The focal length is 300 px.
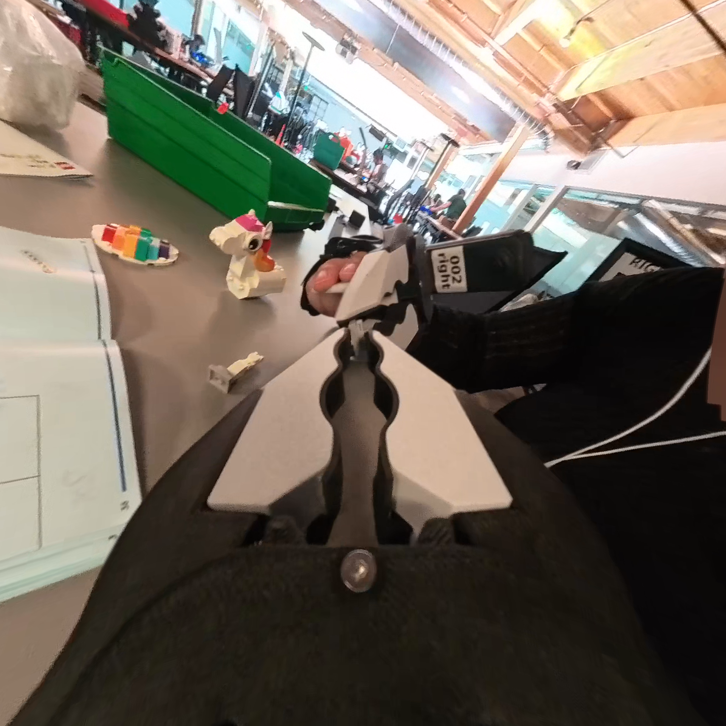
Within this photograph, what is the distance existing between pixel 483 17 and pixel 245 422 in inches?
250.62

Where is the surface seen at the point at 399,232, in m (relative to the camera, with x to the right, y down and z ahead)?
(0.026, -0.091, 0.212)

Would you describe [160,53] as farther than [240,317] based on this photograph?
Yes

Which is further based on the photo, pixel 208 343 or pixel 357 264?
pixel 208 343

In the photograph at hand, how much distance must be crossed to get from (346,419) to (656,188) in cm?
538.6

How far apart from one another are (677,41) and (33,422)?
522.2cm

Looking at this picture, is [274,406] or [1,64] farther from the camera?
[1,64]

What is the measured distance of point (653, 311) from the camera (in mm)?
284

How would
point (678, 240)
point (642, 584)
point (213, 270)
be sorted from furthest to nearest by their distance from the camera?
point (678, 240) → point (213, 270) → point (642, 584)

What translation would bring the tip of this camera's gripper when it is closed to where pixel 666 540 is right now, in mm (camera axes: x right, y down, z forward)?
(174, 117, 22)

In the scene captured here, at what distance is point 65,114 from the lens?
0.368 metres

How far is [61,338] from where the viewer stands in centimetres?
17.4

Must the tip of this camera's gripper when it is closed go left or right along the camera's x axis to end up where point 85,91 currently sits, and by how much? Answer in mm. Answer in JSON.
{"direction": "left", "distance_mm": 632}

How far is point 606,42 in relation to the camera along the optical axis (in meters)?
3.566

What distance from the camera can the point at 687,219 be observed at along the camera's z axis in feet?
12.272

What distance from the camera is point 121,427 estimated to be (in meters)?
0.144

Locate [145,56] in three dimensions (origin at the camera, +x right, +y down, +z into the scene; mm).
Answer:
(-2292, -3230, 3214)

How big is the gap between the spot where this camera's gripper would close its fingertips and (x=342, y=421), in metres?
0.113

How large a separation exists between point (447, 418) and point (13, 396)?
175 millimetres

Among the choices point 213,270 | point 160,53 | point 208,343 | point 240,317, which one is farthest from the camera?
point 160,53

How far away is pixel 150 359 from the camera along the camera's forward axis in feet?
0.651

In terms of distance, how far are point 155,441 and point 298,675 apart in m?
0.158

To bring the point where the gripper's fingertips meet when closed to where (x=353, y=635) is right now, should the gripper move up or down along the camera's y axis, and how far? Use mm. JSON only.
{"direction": "down", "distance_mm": 54}

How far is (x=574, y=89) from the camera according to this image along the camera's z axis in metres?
4.039

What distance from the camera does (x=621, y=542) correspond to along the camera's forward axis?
0.185 metres

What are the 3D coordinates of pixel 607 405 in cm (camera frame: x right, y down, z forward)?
(20.9, 3.6, 26.1)

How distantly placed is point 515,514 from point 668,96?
6.022 m
